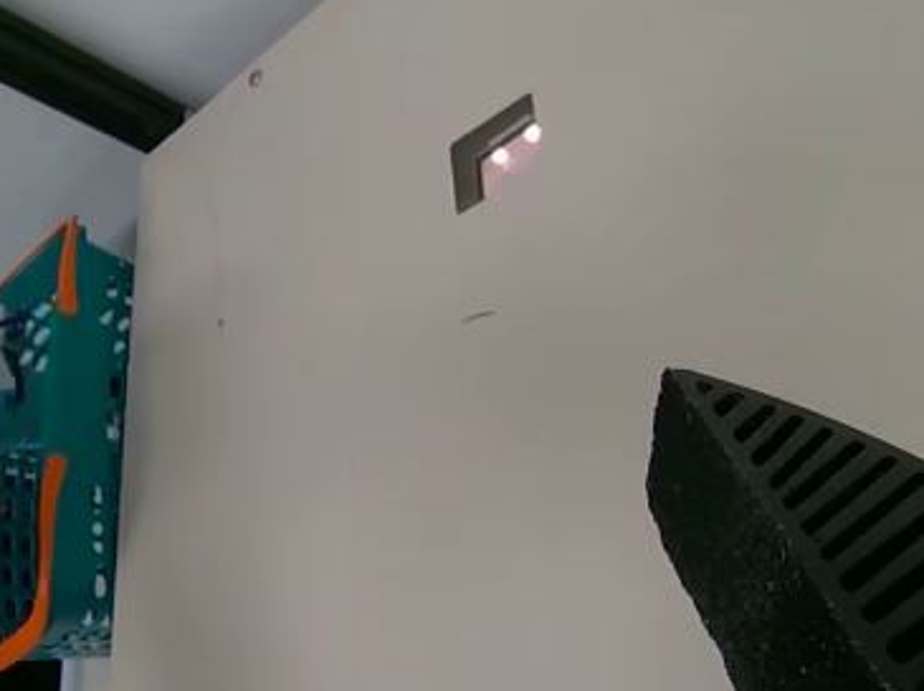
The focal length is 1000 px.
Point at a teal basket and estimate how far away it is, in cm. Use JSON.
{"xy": [39, 593], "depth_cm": 73.4}
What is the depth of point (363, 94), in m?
0.68
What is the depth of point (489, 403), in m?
0.53
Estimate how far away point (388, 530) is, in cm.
55.8
